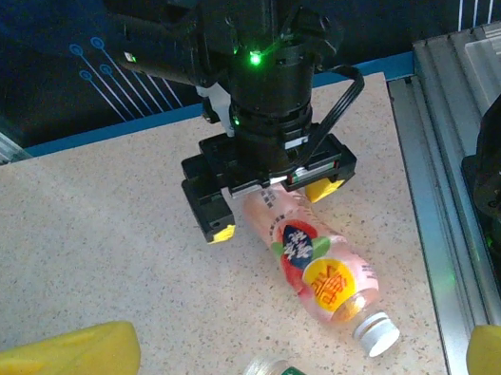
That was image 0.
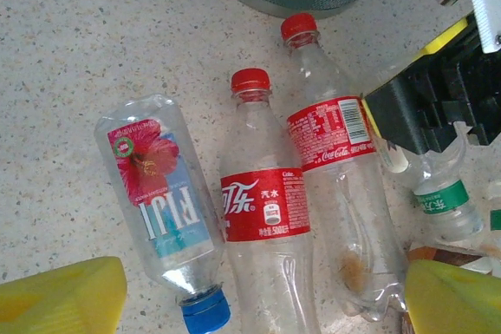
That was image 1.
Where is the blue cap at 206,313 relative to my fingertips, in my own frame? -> Left by 3.7 cm, then down by 11.9 cm, then forward by 7.9 cm.
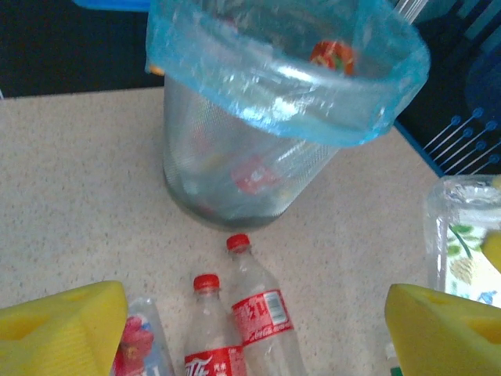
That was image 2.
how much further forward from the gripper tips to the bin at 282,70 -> Approximately 15.4 cm.
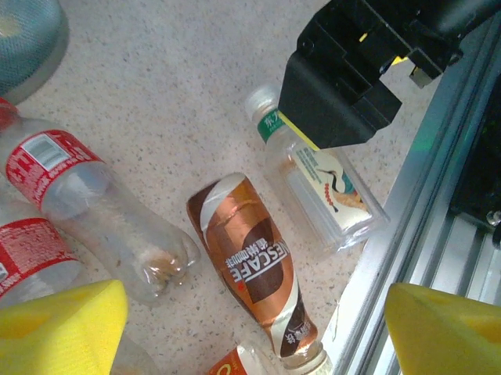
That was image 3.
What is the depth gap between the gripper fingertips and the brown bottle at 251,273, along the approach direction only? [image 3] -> Approximately 9.4 cm.
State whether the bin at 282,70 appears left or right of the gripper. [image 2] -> Right.
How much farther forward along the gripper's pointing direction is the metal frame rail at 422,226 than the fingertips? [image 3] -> Approximately 17.5 cm.
